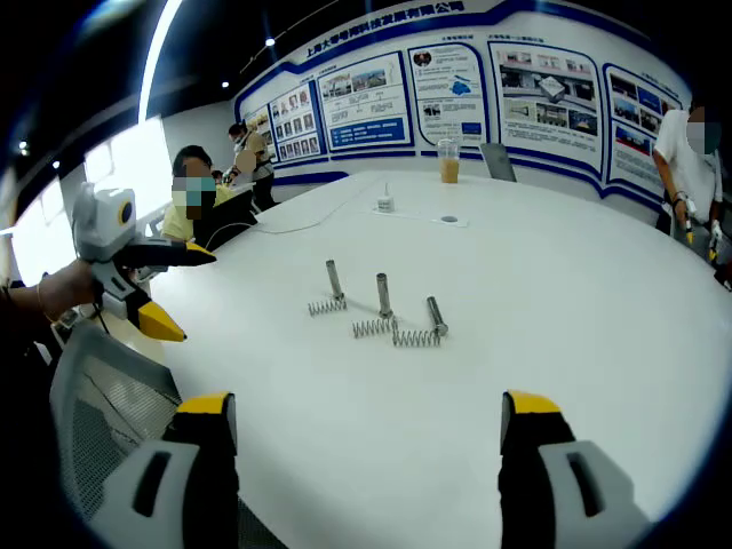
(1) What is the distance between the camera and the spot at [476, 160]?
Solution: Estimated at 182.3 cm.
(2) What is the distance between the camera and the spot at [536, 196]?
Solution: Estimated at 67.3 cm.
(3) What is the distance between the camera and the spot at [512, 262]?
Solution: Estimated at 35.4 cm.
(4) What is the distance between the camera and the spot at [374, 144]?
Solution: Estimated at 234.1 cm.
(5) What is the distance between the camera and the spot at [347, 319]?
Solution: Estimated at 30.0 cm.
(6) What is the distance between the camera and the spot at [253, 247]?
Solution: Estimated at 55.4 cm.
